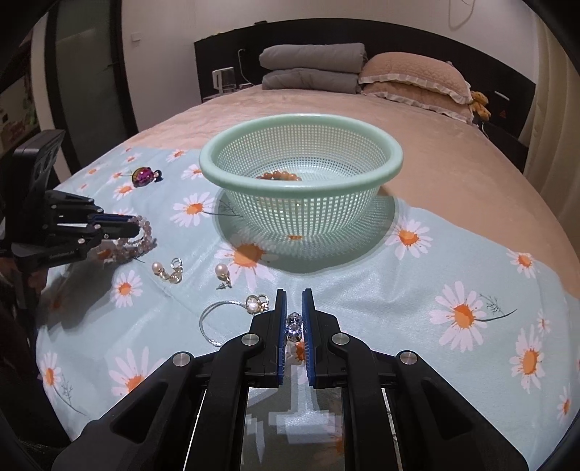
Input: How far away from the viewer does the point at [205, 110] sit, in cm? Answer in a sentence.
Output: The z-distance from the camera to the point at [205, 110] is 75.0 cm.
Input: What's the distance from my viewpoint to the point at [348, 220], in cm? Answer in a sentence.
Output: The z-distance from the camera to the point at [348, 220] is 19.8 cm.
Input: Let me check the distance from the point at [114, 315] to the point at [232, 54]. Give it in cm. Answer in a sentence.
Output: The point at [114, 315] and the point at [232, 54] are 221.4 cm apart.
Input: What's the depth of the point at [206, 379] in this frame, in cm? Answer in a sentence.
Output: In this image, the depth of the point at [206, 379] is roughly 6.5 cm.
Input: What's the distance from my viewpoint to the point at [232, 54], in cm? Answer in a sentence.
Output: The camera sees the point at [232, 54] at a depth of 144.6 cm.
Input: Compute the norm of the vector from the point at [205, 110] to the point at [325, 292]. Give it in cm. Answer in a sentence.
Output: distance from the point at [205, 110] to the point at [325, 292] is roughly 89.1 cm
